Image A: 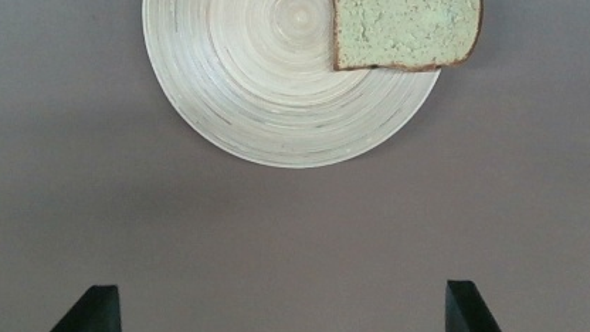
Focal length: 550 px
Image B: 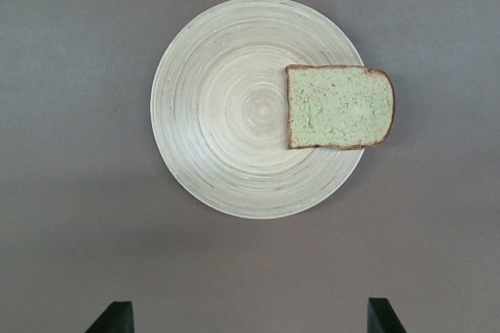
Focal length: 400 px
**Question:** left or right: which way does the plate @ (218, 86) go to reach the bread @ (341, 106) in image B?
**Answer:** right

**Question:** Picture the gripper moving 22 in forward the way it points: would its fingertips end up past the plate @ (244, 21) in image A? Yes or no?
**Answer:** yes

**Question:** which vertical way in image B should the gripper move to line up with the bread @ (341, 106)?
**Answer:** up

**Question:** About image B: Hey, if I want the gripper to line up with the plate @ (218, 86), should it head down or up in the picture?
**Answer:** up

